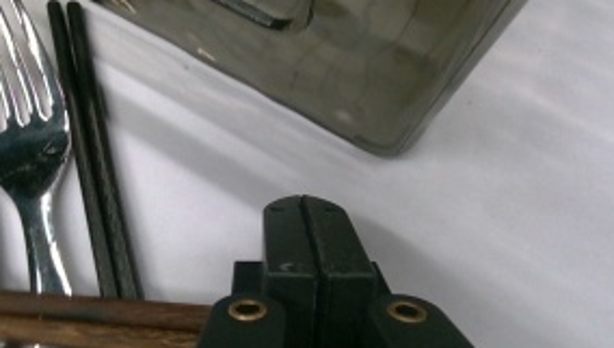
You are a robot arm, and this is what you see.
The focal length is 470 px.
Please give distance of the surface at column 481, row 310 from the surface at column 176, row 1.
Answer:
108 millimeters
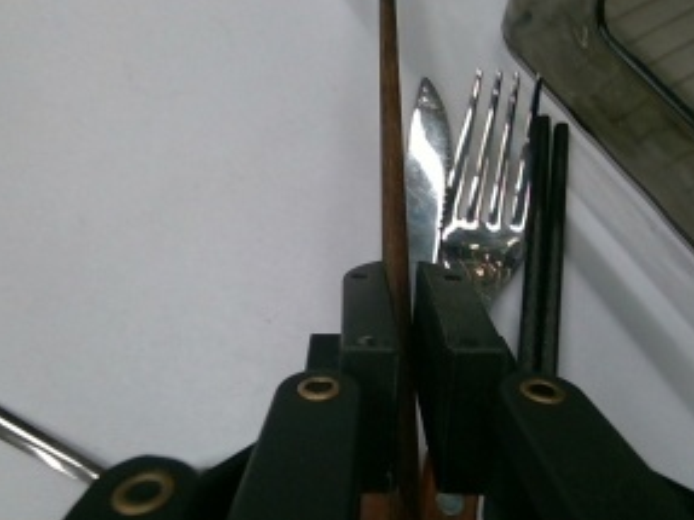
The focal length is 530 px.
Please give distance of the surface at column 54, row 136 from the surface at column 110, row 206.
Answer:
38 millimeters
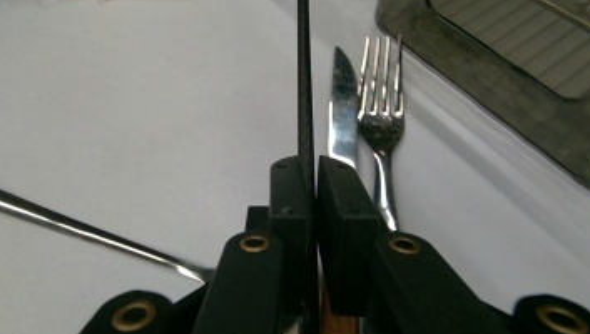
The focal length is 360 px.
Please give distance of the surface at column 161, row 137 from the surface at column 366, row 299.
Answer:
152 millimeters
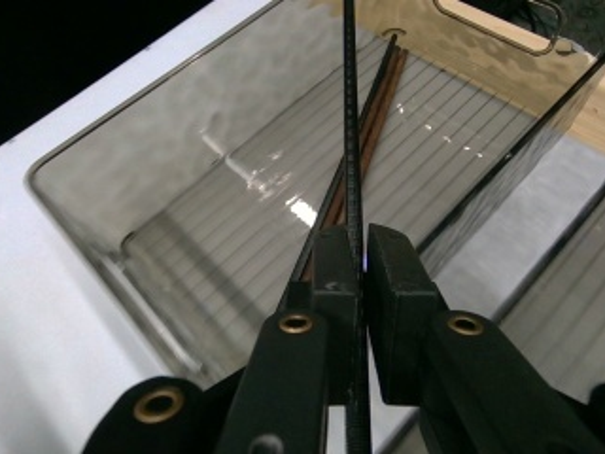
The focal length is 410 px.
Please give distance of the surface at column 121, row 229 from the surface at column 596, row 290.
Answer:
262 millimeters
